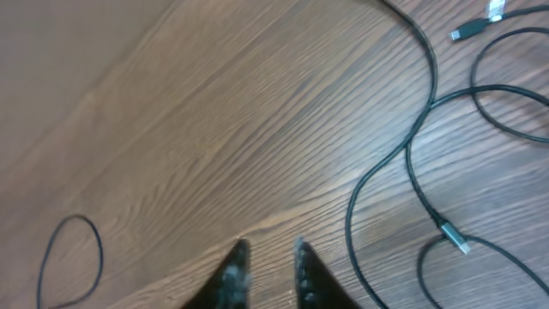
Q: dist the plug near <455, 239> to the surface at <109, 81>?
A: 559 mm
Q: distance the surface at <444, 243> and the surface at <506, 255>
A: 44 mm
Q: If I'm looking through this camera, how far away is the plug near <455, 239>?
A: 238 mm
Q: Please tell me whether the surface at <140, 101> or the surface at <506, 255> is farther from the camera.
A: the surface at <140, 101>
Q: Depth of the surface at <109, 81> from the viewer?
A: 495 mm
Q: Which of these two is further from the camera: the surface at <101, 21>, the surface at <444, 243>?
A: the surface at <101, 21>
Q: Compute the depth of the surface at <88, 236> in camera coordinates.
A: 470 mm
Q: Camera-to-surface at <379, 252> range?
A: 273 mm
